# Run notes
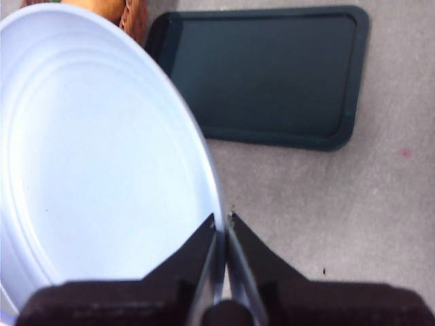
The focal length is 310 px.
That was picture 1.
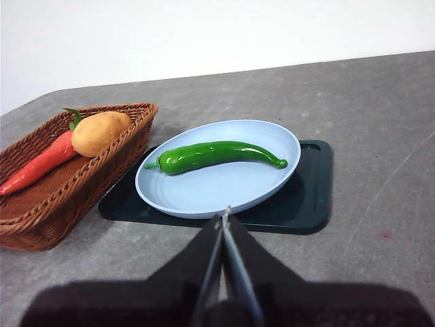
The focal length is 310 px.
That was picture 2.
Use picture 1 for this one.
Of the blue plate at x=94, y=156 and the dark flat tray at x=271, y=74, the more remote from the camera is the dark flat tray.
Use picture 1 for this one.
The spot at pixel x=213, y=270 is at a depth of 4.1 inches.
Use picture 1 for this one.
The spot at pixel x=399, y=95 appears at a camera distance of 12.0 inches.
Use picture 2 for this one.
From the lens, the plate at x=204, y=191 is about 14.1 inches away.
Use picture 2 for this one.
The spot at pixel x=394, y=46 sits 25.2 inches from the camera.
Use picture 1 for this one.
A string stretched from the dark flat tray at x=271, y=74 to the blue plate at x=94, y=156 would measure 9.3 inches.
